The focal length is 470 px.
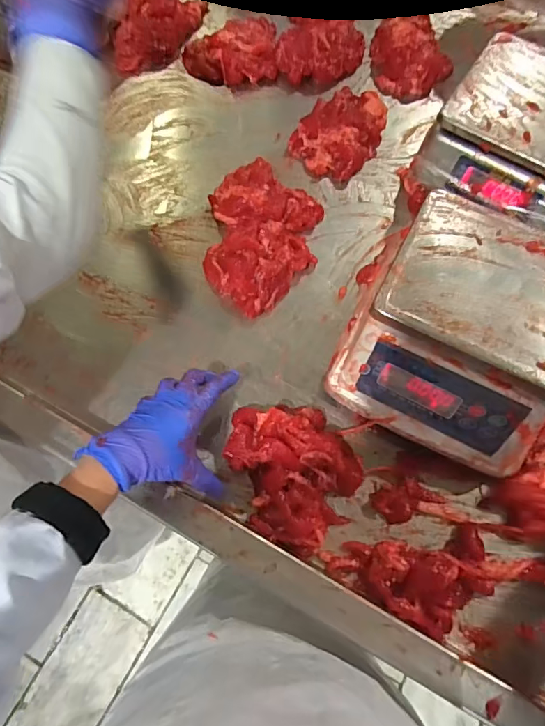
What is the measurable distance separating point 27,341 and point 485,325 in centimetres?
54.5

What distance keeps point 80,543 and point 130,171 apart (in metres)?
0.543

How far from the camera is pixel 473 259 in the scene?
48.6 cm

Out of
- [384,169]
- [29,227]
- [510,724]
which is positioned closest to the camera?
[29,227]

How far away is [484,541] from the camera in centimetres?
52.6

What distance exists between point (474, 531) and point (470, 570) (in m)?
0.043

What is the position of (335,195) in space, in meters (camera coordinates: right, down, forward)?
(0.094, -0.249, 0.702)

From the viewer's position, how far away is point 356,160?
2.310ft

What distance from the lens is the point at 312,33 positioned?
2.473 ft

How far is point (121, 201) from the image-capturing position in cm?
68.8

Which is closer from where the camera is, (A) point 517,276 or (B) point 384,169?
(A) point 517,276

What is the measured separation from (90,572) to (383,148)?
0.945m

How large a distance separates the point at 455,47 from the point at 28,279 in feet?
2.613

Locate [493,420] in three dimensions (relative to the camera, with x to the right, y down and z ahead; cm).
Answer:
(22.6, 5.9, 48.4)

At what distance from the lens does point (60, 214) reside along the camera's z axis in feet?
1.211

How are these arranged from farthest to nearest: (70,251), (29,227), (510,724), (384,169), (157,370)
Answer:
(384,169) → (157,370) → (510,724) → (70,251) → (29,227)

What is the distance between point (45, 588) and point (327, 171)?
629mm

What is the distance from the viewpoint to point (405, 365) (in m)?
0.498

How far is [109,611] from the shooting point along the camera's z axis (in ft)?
4.064

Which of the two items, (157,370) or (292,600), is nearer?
(292,600)

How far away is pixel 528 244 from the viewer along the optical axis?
0.493m

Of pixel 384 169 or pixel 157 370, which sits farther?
pixel 384 169

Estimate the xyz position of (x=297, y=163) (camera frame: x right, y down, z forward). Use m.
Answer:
(0.038, -0.305, 0.721)
